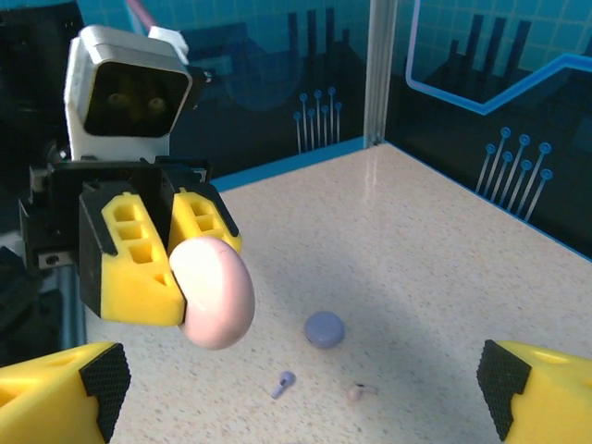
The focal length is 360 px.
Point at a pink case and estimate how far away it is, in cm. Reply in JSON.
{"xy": [211, 291], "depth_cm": 14.4}
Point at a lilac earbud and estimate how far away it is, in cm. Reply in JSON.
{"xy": [284, 383], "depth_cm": 41.2}
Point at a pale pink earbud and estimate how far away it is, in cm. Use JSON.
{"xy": [356, 393], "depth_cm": 39.9}
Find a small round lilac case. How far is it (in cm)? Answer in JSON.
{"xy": [324, 329], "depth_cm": 45.4}
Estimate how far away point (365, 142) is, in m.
0.959
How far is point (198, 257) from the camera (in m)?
0.151
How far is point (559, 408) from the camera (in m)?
0.066
